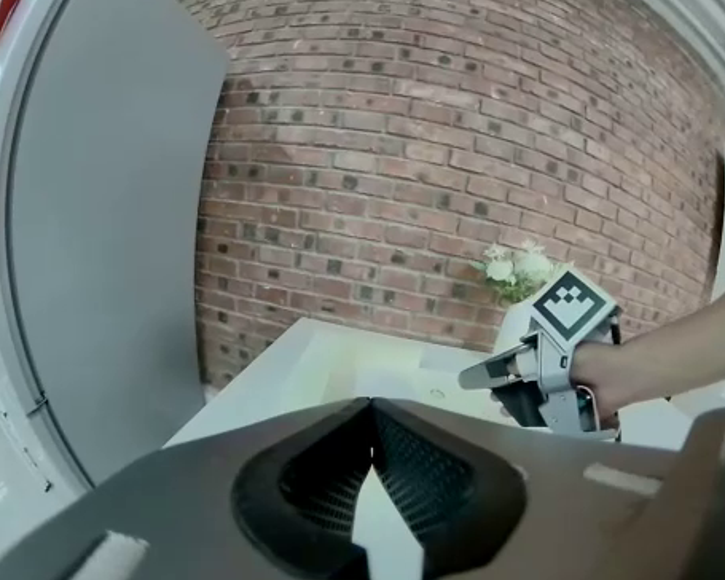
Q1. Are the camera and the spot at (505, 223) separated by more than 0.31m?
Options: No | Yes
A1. Yes

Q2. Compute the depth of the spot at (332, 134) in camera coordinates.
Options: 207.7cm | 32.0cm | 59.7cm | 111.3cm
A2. 59.7cm

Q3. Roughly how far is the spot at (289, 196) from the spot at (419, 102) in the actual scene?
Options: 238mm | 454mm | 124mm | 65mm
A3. 454mm

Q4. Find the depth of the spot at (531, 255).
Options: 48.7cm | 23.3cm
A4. 48.7cm

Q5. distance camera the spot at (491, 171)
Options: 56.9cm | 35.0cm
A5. 56.9cm

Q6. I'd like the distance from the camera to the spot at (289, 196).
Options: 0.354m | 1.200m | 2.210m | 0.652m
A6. 0.652m

